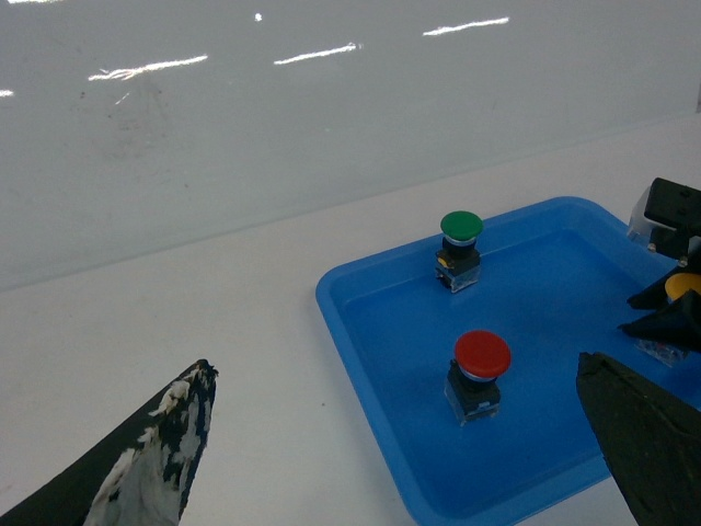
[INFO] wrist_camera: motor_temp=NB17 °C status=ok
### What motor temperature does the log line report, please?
NB17 °C

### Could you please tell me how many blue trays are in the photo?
There is one blue tray.

### How much distance separates the camera from the spot at pixel (256, 289)? Use a full sentence.
From the viewpoint of this photo, the spot at pixel (256, 289) is 46.8 centimetres away.

### What's the distance to the yellow button seen at (685, 287) from the camera position? Use a full sentence.
The distance between the lens and the yellow button seen at (685, 287) is 32.6 centimetres.

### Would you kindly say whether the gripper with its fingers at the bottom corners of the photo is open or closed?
It is open.

### I'd like to know the distance between the yellow button seen at (685, 287) and the spot at pixel (589, 63). Use a full sentence.
The actual distance between the yellow button seen at (685, 287) and the spot at pixel (589, 63) is close to 42.7 centimetres.

### Can you tell how far the spot at pixel (589, 63) is from the camera? Use a full sentence.
Looking through the camera, the spot at pixel (589, 63) is about 61.2 centimetres away.

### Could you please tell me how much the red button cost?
Sorry, I can't tell its price.

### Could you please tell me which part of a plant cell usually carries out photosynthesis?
Photosynthesis usually takes place in the chloroplasts.

